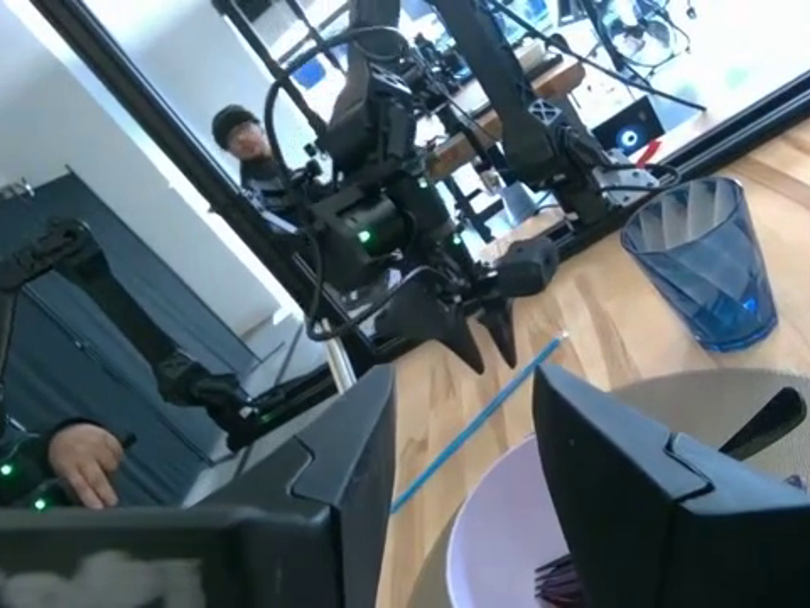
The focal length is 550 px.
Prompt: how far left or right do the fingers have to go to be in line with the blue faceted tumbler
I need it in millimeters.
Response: right by 170 mm

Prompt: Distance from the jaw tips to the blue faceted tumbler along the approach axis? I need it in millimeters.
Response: 265 mm

